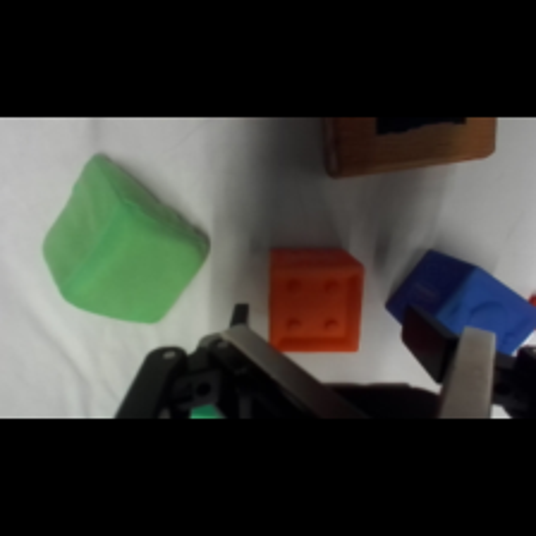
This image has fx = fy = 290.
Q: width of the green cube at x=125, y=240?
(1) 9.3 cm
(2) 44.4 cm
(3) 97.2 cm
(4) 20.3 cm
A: (1) 9.3 cm
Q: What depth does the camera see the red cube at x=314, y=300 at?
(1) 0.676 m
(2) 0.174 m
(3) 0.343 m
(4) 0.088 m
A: (2) 0.174 m
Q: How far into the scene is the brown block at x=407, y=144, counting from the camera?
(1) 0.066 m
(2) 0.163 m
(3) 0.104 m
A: (2) 0.163 m
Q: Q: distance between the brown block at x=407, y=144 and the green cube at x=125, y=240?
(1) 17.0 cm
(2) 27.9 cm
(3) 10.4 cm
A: (1) 17.0 cm
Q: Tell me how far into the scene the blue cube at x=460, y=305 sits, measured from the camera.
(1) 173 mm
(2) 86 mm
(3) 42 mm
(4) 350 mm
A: (1) 173 mm
